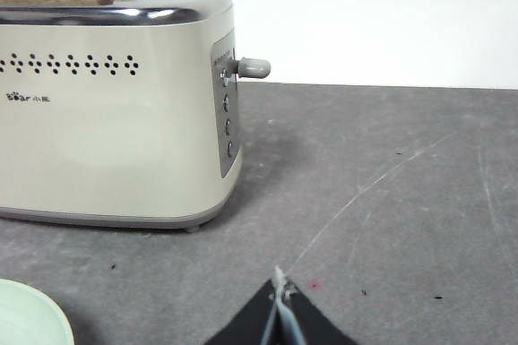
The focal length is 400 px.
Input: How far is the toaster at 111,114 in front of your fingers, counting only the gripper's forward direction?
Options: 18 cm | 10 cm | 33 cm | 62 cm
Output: 18 cm
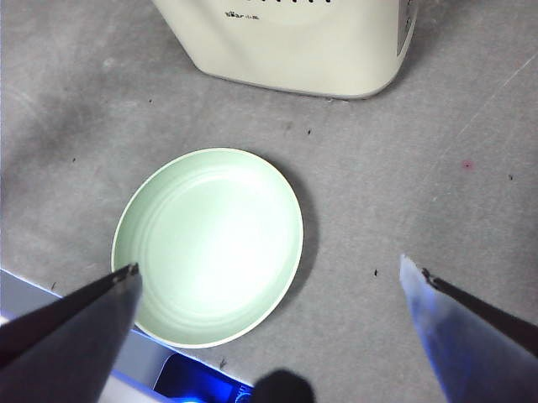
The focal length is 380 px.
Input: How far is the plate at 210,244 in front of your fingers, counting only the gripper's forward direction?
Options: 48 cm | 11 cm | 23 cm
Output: 23 cm
